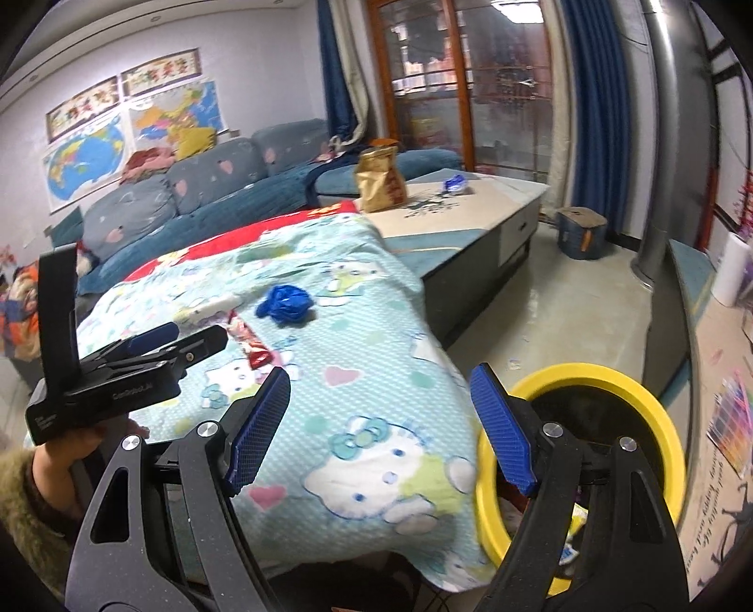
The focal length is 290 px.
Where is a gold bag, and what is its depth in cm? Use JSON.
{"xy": [380, 181], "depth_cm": 105.0}
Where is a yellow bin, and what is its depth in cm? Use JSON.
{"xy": [597, 402], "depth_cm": 27.3}
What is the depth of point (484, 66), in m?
1.665
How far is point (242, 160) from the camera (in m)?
2.349
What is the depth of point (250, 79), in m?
2.296
